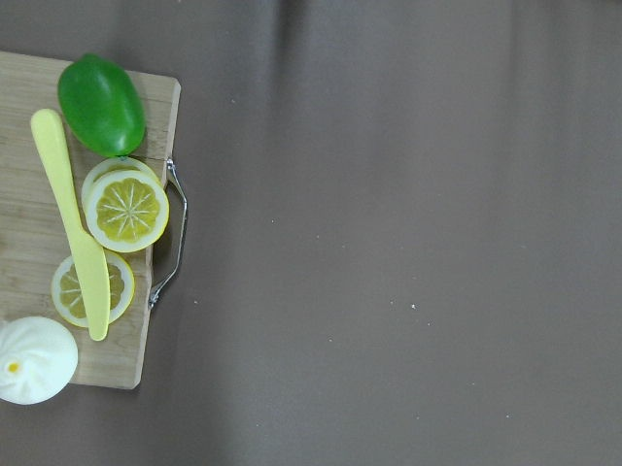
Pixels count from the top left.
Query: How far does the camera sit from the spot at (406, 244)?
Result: 14.7 in
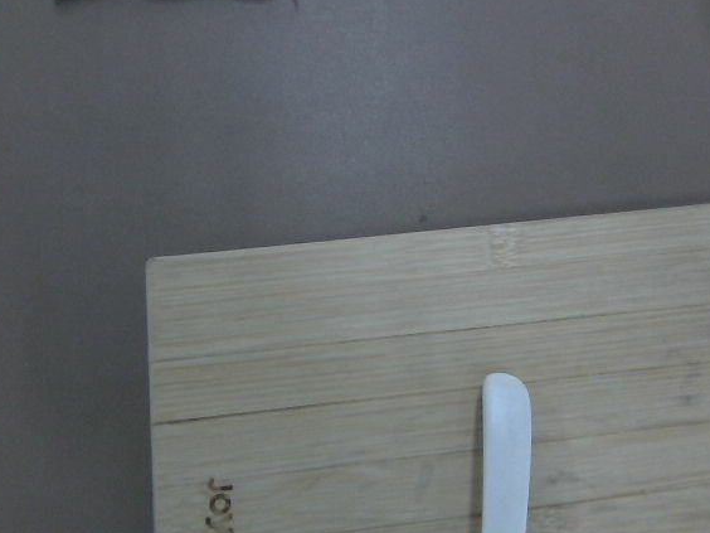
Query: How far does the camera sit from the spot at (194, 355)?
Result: 8.7 in
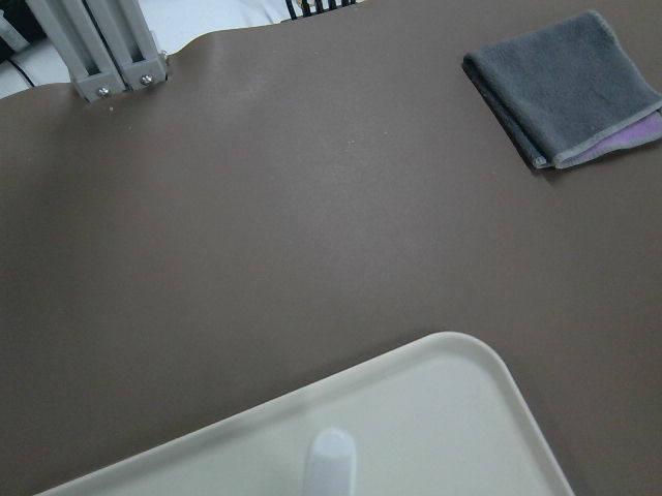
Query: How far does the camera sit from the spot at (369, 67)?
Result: 15.6 in
